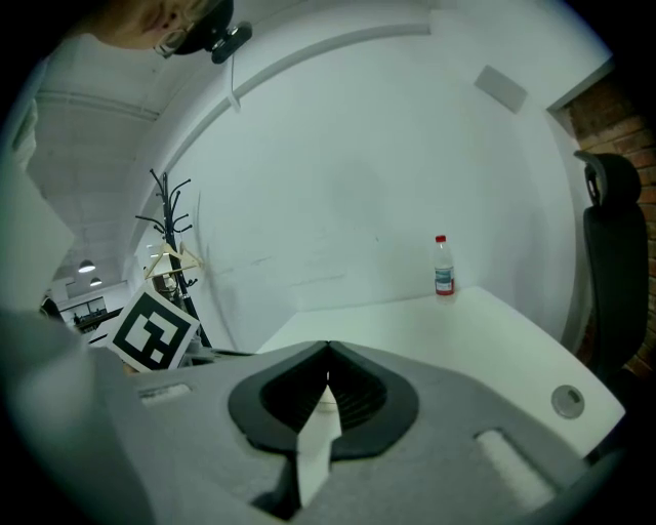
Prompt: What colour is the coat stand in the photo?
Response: Black

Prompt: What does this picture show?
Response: A fisheye view over a gripper shows a white table with a small bottle on it, an office chair, a coat stand and part of a person's face at the top.

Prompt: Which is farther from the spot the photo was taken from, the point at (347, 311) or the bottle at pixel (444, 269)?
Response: the point at (347, 311)

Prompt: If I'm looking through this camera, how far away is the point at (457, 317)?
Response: 36.6 cm

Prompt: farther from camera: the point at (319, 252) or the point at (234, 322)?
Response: the point at (234, 322)

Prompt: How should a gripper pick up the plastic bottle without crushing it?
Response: Grip its sides gently, keeping it upright

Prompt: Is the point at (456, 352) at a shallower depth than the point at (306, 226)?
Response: yes

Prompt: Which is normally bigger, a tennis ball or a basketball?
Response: A basketball

